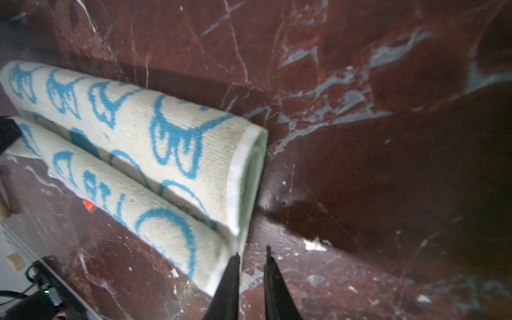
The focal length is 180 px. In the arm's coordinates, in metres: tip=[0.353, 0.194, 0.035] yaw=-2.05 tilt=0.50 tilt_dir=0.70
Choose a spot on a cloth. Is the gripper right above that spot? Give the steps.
Cloth: pixel (191, 151)
Going straight down, the gripper lands at: (264, 234)
Offset right in the picture ≈ -0.029 m
Offset up in the picture ≈ 0.055 m
Picture right, in the arm's axes = (cos(yaw), sin(yaw)) = (cos(-2.05), sin(-2.05)) = (-0.461, -0.887)
Picture up, in the arm's axes = (-sin(yaw), cos(yaw)) = (0.887, -0.461)
Move = offset right · picture right + offset up · picture up = -0.029 · (-0.461, -0.887) + 0.055 · (0.887, -0.461) = (0.062, 0.000) m
New position = tip + move = (0.353, 0.194) + (0.062, 0.000) = (0.415, 0.194) m
Distance to move = √(0.062² + 0.000²) = 0.062 m
Lined up (within 0.02 m)? 0.062 ≥ 0.02, so no
